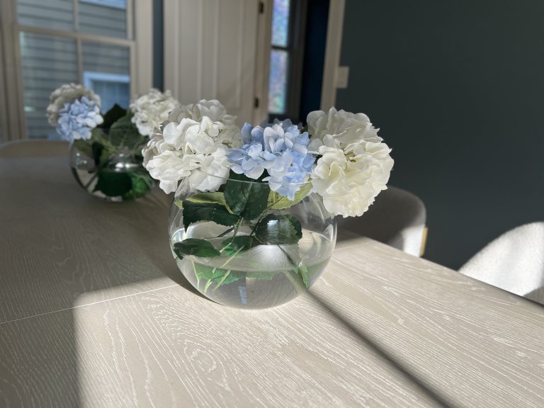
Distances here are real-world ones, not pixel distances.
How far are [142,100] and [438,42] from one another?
1.75 metres

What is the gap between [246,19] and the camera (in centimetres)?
344

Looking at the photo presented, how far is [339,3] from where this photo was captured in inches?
104

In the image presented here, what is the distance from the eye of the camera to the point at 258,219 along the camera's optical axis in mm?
520

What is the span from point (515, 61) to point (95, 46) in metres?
2.59

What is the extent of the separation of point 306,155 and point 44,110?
117 inches

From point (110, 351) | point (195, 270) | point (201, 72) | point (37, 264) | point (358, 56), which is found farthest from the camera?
point (201, 72)

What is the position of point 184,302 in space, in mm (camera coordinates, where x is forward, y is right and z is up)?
(612, -125, -140)

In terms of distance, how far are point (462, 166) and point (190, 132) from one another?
192 cm

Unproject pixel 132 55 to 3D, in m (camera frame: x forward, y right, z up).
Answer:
(3.05, -1.00, 1.06)

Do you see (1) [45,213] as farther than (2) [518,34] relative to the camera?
No

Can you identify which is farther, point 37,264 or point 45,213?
point 45,213

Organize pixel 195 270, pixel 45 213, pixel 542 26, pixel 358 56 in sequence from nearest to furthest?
pixel 195 270, pixel 45 213, pixel 542 26, pixel 358 56

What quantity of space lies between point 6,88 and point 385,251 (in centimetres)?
277

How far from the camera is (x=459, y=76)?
210 centimetres

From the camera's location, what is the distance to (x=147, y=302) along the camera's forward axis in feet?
1.98

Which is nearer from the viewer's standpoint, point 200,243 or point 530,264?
point 200,243

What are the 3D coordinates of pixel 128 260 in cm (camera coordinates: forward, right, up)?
(75, -25, -10)

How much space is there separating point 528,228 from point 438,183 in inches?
48.6

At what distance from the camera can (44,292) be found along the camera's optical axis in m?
0.62

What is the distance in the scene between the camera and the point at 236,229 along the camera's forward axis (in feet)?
1.75

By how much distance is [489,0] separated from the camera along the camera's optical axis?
1.97 m

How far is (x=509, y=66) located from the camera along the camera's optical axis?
191cm
